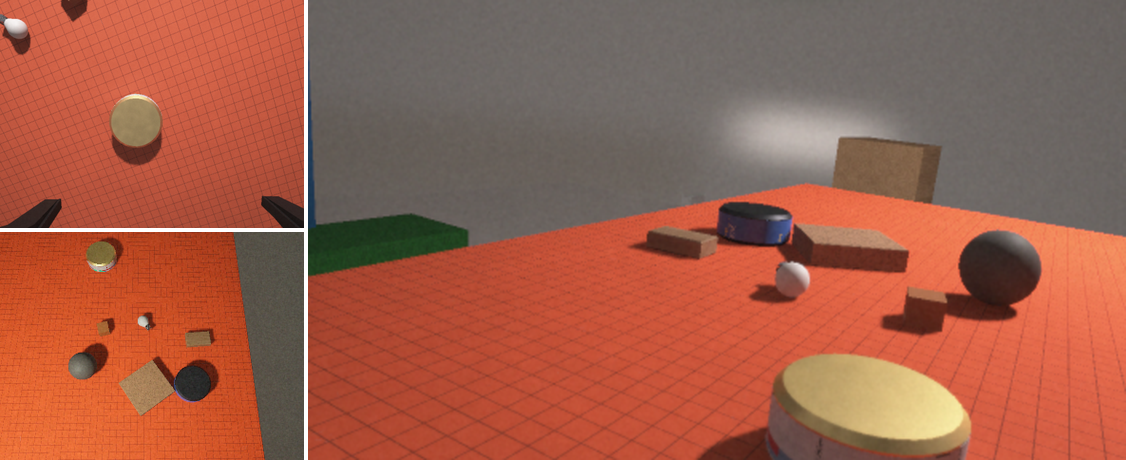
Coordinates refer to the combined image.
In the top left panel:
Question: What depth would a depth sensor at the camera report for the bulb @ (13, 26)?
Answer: The depth is 28 cm.

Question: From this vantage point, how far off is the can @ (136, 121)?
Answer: I'd say 31 cm.

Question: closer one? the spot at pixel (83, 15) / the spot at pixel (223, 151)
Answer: The spot at pixel (83, 15).

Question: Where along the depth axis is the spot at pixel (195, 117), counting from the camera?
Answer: Close to 35 cm.

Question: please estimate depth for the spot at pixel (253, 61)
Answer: 34 cm or so.

